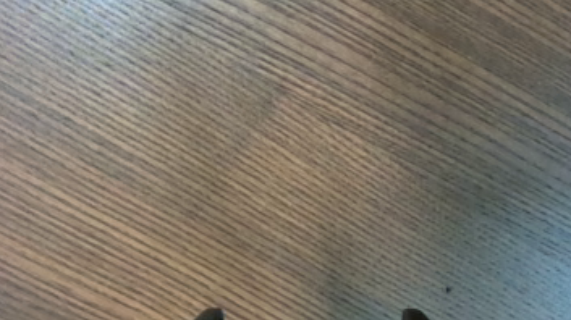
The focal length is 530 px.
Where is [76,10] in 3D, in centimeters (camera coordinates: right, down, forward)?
(-5.8, -4.2, 15.0)

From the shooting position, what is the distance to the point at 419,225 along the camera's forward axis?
0.17 meters

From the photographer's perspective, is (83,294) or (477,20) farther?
(83,294)

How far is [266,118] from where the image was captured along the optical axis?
0.517 ft

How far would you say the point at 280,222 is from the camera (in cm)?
16.7

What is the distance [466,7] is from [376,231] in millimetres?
74

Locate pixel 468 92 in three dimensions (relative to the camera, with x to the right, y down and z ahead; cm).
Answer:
(5.5, -2.0, 15.3)

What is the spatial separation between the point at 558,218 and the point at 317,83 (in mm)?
90

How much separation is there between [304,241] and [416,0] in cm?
8.1

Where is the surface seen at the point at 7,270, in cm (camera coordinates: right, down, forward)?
(-8.9, 3.6, 17.5)

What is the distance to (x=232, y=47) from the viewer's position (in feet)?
0.50

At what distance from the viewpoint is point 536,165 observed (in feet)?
0.52

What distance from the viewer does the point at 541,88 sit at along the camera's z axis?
5.98 inches

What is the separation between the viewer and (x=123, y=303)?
0.18 m

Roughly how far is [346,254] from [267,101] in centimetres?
5.6

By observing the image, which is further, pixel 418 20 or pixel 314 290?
pixel 314 290

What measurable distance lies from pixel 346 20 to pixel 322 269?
0.260 feet

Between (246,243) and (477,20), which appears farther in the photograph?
(246,243)

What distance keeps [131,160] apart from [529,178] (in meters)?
0.12

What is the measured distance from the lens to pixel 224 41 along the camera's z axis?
15.1cm

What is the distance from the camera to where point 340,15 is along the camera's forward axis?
148mm
